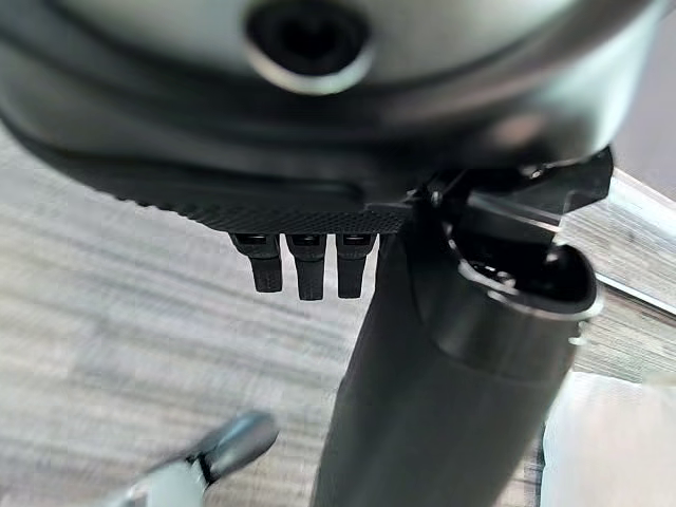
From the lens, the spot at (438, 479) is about 7.8 cm away.
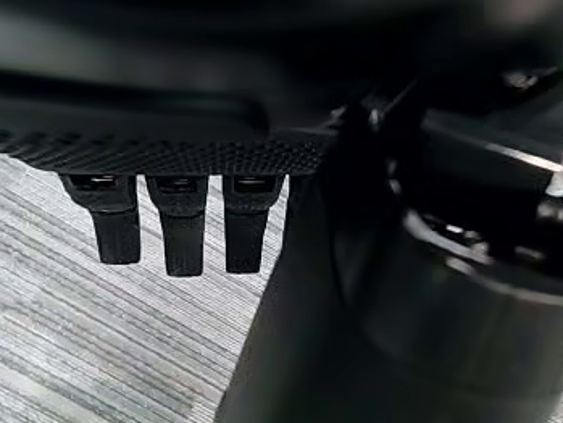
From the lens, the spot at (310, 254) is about 7.4 cm away.
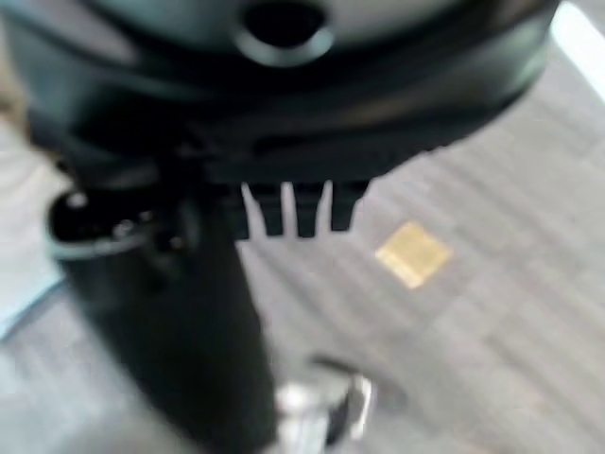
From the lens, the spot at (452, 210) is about 66.1 cm away.
